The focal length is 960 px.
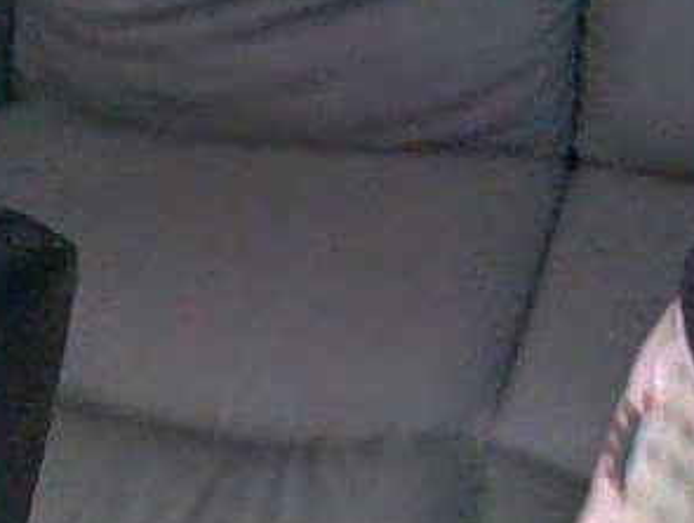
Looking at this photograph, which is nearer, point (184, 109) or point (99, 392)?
point (99, 392)

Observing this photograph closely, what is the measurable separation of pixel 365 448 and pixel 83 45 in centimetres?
47.6

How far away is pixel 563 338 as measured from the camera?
0.606 metres

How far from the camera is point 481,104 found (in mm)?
756

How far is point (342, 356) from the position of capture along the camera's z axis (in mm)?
603

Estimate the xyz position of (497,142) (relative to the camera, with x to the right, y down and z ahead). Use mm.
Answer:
(120, -95, 765)

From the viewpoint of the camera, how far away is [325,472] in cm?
53.7

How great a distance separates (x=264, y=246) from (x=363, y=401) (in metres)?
0.165

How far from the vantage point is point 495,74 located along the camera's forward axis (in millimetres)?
749

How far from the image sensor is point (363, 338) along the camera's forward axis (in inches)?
24.18

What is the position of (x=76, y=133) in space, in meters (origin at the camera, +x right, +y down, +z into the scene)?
(-0.243, -0.115, 0.845)

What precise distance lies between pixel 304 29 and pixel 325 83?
0.152 feet

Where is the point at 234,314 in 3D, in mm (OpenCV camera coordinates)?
(-76, 35, 638)

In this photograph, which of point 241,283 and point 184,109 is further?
point 184,109

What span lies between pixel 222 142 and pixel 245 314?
22.7cm

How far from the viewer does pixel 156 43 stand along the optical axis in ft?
2.620

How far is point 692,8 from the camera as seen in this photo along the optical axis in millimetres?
696

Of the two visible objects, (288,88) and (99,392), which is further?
(288,88)

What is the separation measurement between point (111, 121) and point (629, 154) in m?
0.445

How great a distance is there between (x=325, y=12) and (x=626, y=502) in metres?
0.462

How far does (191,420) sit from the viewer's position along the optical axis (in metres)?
0.579
